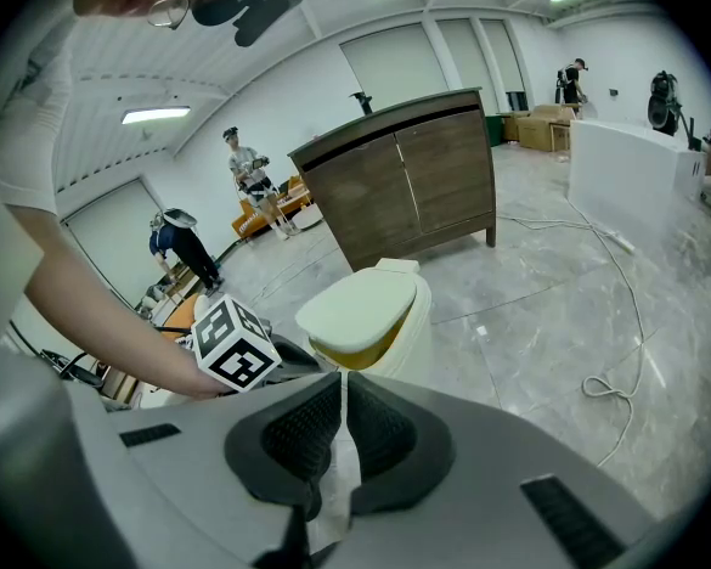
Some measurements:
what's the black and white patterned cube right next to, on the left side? a person's forearm
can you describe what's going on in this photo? it's a fisheye view from a gripper in a bright room with white walls and a shiny grey marble-look floor. a pale bin with a lid sits just ahead, with a dark wooden cabinet behind it. a few people are standing or bending over around the room, and a white cable trails across the floor on the right.
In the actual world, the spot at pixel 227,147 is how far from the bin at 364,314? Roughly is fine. 174in.
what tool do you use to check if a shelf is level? a spirit level
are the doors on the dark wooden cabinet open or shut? the cabinet doors are shut.
